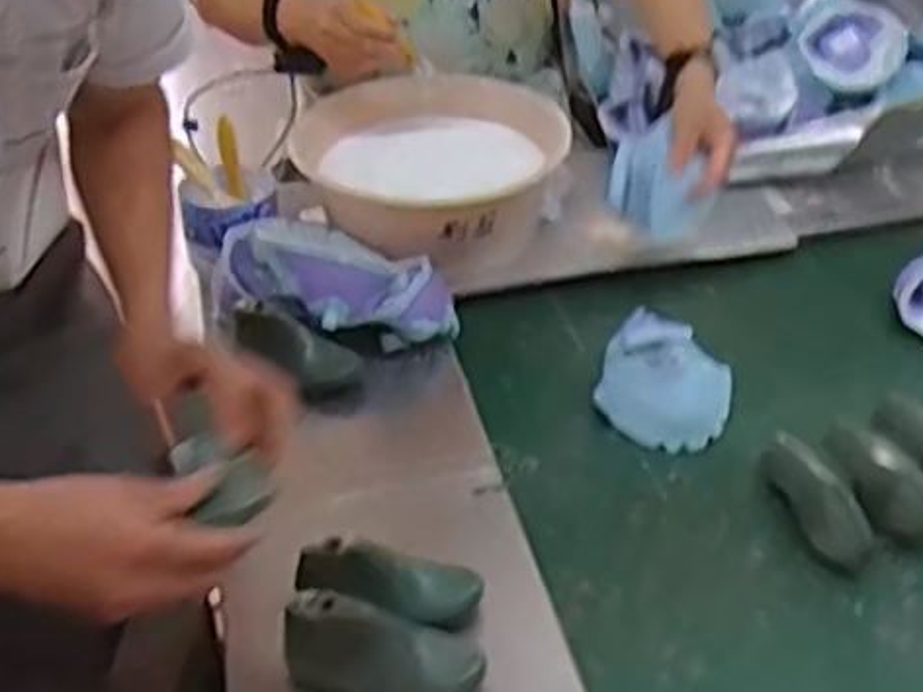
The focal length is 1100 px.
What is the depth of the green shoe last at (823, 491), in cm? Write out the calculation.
Edges: (775, 433), (862, 563)
Actual span: about 13.4 cm
Span in the image = sqrt((862 - 775)^2 + (563 - 433)^2) = 156 px
Distance = focal length * actual span / span in the image = 1100 * 13.4 / 156 = 94.5 cm
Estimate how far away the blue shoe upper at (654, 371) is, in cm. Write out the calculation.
Edges: (603, 359), (729, 413)
Actual span: about 13.1 cm
Span in the image = sqrt((729 - 603)^2 + (413 - 359)^2) = 137 px
Distance = focal length * actual span / span in the image = 1100 * 13.1 / 137 = 105.2 cm
